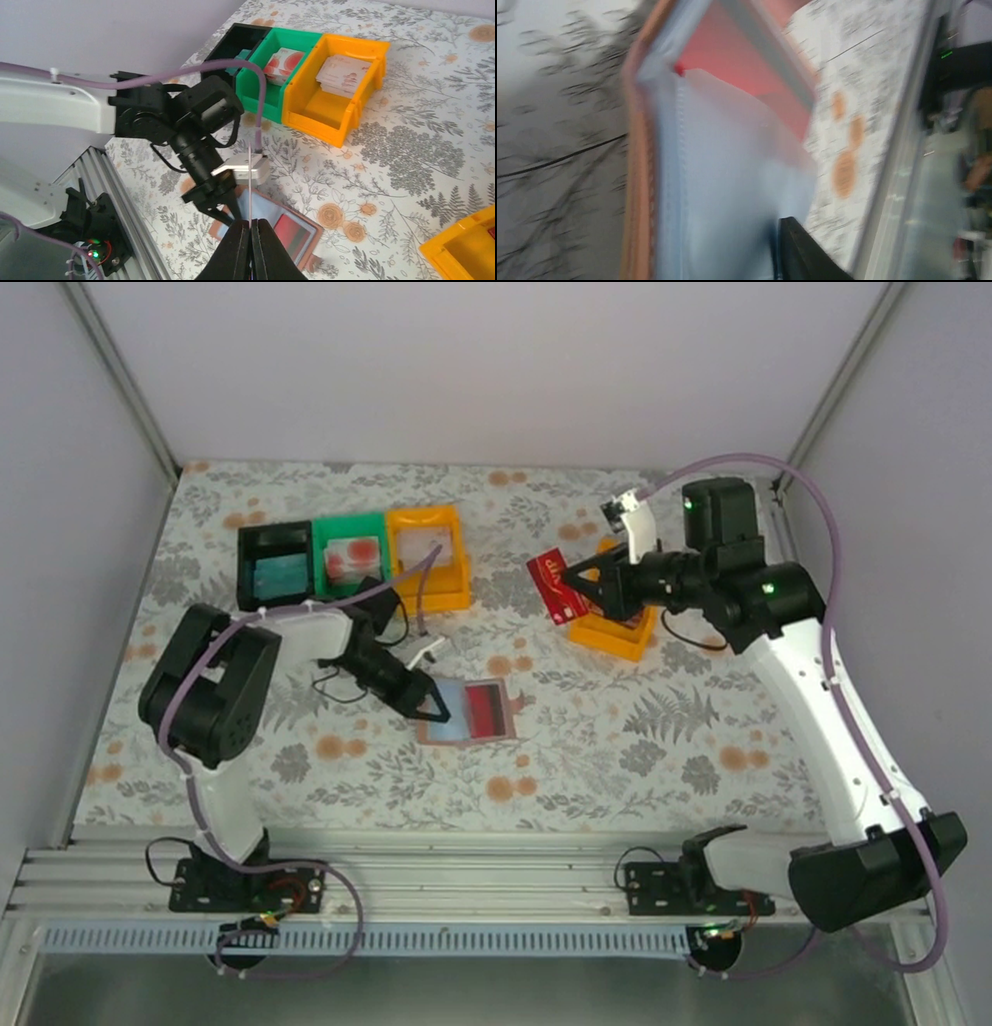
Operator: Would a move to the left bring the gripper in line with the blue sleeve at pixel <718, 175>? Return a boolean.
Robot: true
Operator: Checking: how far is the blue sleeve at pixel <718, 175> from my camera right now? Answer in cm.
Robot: The camera is separated from the blue sleeve at pixel <718, 175> by 8.9cm.
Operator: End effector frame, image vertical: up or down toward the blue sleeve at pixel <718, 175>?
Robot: To aim directly at the blue sleeve at pixel <718, 175>, the end effector must shift, in its own camera frame, up.
